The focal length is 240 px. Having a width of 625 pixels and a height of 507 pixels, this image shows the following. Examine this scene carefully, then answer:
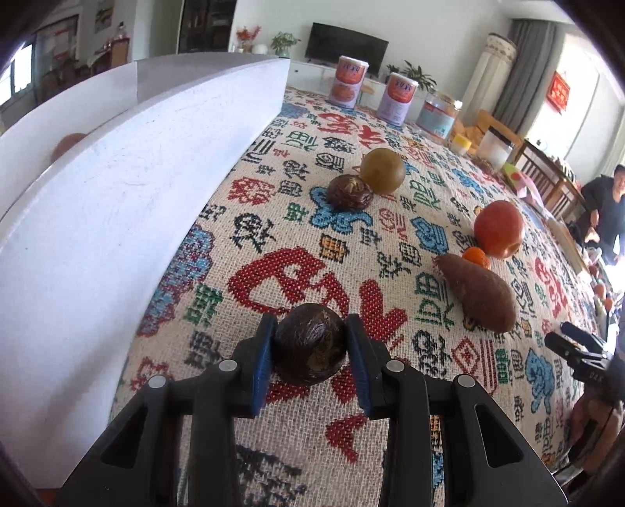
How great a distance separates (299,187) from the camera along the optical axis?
219 mm

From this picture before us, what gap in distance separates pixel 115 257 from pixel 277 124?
11.92 inches

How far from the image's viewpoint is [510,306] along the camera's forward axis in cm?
13.6

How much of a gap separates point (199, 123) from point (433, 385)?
17.8 centimetres

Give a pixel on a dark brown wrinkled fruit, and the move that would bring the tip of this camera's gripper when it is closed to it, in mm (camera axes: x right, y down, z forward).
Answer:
[311, 344], offset (1, 3, -31)

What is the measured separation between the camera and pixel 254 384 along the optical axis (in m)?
0.07

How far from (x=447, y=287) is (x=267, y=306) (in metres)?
0.15

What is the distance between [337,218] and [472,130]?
244.9cm

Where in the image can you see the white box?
(98, 203)

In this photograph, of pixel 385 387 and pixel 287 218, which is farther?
pixel 287 218

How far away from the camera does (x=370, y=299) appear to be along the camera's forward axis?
0.516 feet

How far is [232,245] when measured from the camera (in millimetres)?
160

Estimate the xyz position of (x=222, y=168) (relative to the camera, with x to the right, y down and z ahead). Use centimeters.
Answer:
(-7.6, -7.8, 19.2)

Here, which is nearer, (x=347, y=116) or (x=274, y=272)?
(x=274, y=272)

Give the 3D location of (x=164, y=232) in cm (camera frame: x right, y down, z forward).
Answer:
(-8.6, -1.5, 12.5)

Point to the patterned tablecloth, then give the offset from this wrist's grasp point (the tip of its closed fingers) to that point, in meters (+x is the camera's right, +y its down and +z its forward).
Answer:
(313, 250), offset (0.003, -0.040, 0.043)

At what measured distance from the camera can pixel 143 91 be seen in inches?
11.53

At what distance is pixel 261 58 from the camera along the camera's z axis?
26.4 centimetres

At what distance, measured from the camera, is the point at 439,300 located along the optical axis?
6.69 inches

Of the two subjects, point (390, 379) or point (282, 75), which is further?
point (282, 75)
